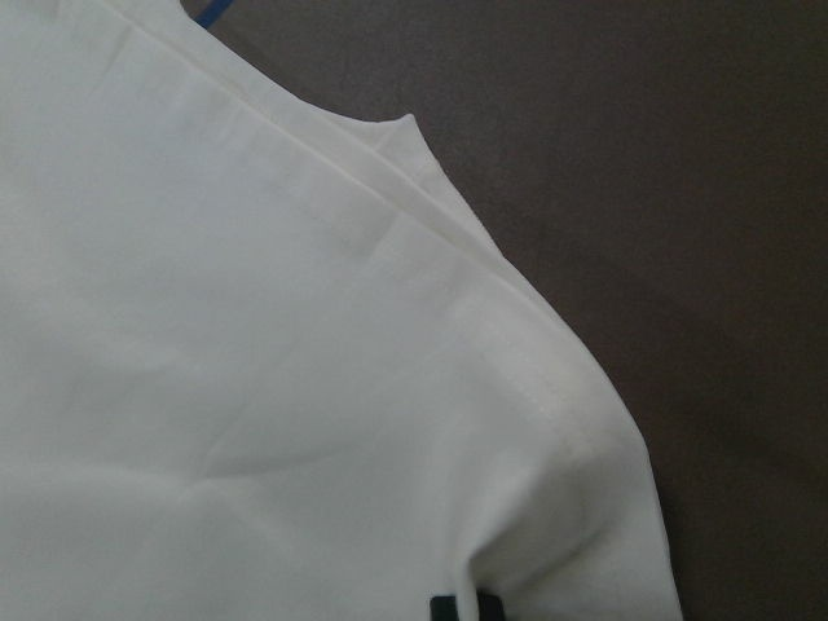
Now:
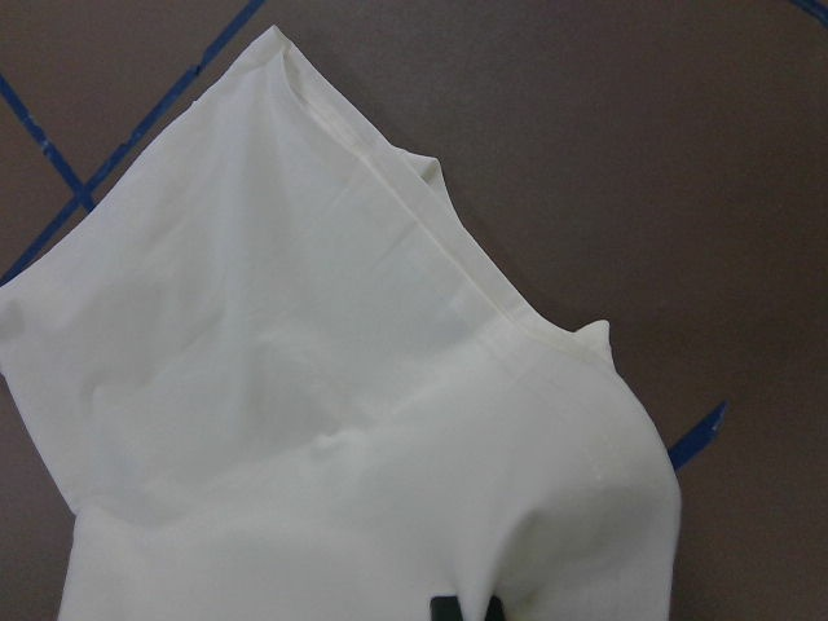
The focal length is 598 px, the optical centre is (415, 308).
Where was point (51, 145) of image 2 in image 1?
out of view
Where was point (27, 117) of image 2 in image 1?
out of view
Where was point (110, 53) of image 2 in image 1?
out of view
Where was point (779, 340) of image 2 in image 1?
out of view
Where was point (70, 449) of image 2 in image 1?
out of view
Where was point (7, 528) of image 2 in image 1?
out of view
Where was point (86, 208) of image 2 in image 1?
out of view
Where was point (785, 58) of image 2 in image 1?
out of view
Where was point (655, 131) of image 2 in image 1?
out of view
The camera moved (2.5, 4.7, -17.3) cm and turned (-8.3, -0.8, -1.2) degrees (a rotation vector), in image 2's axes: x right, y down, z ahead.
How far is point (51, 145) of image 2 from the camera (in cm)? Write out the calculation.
Match in image 1: out of view, so can't triangulate
Depth by eye ≈ 45.6 cm
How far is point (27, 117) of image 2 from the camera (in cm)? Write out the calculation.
Match in image 1: out of view, so can't triangulate
Depth by eye ≈ 46.8 cm
